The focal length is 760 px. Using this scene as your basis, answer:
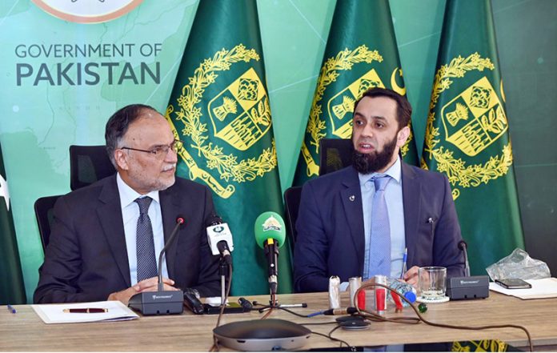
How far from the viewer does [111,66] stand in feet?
16.6

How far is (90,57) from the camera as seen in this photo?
5039 millimetres

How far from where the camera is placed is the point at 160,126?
364 centimetres

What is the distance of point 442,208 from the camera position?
388cm

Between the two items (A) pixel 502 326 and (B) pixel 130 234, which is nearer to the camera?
(A) pixel 502 326

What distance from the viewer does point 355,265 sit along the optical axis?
3.71m

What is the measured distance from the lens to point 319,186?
3.85 meters

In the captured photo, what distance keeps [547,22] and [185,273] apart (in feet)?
11.2

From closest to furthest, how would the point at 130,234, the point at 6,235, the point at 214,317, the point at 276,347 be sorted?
the point at 276,347
the point at 214,317
the point at 130,234
the point at 6,235

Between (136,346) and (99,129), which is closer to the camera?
(136,346)

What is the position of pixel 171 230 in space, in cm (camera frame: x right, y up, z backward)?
(-50, -26, -357)

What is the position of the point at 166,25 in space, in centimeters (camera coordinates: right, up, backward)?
(-76, 102, -511)

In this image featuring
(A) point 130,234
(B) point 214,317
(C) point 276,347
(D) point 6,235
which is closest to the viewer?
(C) point 276,347

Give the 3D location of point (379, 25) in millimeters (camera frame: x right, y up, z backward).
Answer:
(666, 995, -4988)

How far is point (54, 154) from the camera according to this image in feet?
16.4

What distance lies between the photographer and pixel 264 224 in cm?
272

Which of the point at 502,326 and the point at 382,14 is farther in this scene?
the point at 382,14

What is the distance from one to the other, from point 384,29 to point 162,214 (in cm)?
220

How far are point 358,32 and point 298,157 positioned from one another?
3.21ft

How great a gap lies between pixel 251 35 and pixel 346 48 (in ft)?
2.09

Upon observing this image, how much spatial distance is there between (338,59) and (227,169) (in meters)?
1.04

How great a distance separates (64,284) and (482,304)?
182cm

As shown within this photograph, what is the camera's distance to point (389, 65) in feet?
16.5
